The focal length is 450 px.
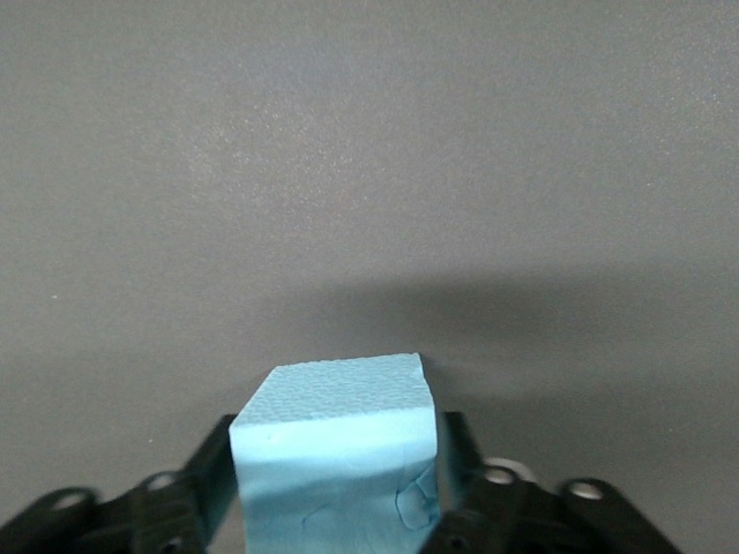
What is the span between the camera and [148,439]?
0.183 metres

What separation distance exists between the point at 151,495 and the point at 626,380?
168 millimetres

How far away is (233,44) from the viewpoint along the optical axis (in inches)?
6.57

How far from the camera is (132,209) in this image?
0.174 m

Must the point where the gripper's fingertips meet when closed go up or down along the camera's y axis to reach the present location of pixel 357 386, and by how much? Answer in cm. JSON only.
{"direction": "up", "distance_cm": 2.9}

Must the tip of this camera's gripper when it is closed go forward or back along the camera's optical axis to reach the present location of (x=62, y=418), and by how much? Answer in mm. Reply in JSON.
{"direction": "forward", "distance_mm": 19}

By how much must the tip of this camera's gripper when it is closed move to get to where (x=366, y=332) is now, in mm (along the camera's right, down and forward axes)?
(8, -42, 12)

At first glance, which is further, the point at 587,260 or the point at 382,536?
the point at 587,260

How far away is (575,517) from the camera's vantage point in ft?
0.318

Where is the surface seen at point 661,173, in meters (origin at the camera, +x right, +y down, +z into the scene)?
(0.108, -0.041, 0.166)

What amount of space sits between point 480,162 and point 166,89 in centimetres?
12.3

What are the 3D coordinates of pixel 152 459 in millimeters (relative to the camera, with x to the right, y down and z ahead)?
(-91, 74, 184)

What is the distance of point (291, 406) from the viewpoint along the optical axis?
13.1 cm

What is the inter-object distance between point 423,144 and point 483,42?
0.043 meters

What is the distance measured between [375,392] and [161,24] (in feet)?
0.514

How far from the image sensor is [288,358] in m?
0.178

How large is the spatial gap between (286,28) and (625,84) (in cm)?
12.7

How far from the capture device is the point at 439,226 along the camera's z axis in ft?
0.561

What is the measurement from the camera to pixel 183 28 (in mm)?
167

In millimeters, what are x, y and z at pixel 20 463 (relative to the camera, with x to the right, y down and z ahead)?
(-148, 76, 186)

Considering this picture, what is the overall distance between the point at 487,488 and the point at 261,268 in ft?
0.369

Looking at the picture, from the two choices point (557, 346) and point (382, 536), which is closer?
point (382, 536)

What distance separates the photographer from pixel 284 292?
0.175m

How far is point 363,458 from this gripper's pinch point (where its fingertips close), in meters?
0.048
